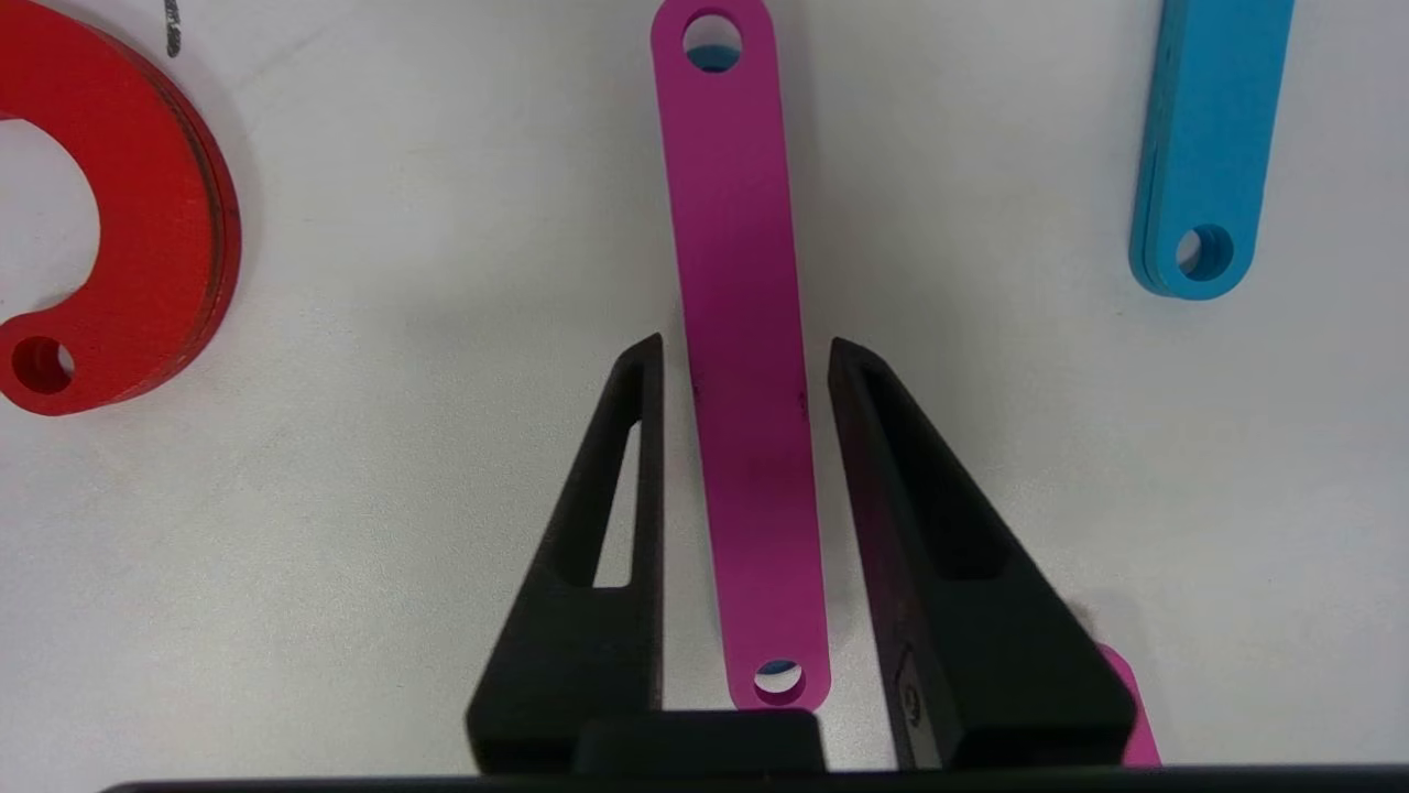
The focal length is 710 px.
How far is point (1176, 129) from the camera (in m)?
0.122
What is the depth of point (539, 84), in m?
0.124
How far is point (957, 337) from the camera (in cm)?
13.3
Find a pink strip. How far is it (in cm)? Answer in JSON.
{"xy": [721, 108], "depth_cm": 11.3}
